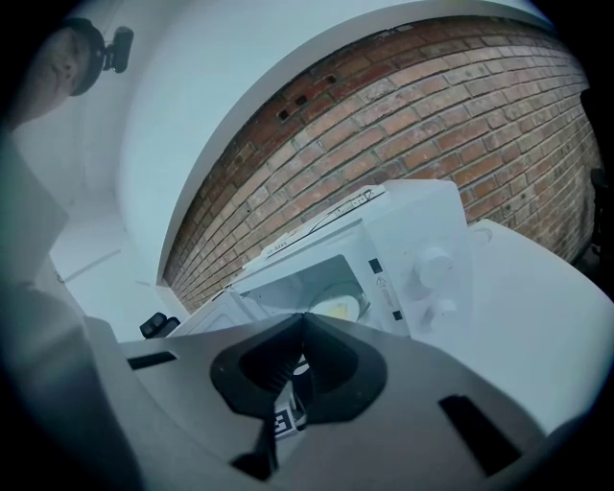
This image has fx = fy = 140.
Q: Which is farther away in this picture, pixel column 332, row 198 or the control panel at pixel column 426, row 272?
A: pixel column 332, row 198
